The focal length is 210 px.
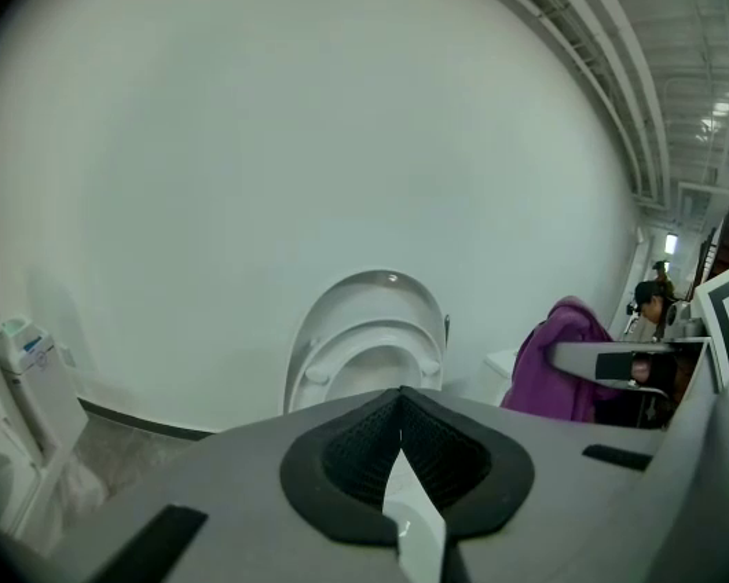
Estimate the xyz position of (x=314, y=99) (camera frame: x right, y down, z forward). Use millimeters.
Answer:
(-180, -605, 521)

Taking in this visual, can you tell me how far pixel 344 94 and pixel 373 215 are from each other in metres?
0.431

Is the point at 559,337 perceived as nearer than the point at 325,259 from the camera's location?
Yes

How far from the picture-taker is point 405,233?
2.431 feet

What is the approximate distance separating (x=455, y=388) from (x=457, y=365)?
17.2cm

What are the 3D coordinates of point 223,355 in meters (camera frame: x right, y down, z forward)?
(-0.533, 0.239, 0.713)

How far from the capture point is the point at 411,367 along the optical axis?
20.02 inches

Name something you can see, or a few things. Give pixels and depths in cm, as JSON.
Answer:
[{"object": "toilet seat", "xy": [366, 343], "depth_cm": 42.5}]

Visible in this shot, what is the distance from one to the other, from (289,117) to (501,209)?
943 mm

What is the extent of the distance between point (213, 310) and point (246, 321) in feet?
0.399

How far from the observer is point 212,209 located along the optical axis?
56.3 cm

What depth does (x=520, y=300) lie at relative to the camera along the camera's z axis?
102.7cm

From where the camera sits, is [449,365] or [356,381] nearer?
[356,381]

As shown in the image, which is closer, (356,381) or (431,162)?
(356,381)

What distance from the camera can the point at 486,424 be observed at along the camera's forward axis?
0.068 meters

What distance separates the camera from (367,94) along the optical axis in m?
0.549

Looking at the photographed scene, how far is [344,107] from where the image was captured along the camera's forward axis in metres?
0.552

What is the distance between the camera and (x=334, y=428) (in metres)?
0.074
